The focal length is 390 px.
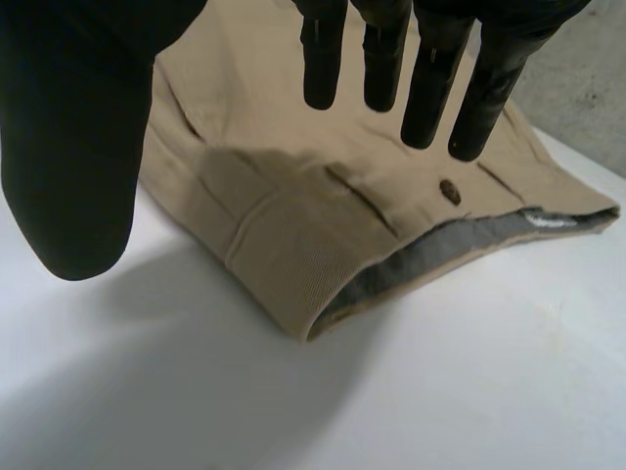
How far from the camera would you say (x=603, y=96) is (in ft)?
1.924

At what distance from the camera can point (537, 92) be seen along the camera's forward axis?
2.078ft

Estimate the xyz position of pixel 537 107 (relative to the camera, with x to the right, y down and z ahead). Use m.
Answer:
(0.382, -0.209, 0.640)

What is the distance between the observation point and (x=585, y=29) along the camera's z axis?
57.3 centimetres

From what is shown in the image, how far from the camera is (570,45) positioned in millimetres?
589

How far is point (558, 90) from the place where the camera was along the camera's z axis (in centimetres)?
61.5

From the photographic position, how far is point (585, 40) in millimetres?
577

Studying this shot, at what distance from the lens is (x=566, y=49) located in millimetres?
593

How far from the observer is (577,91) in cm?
60.2

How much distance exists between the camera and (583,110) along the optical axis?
0.606 metres
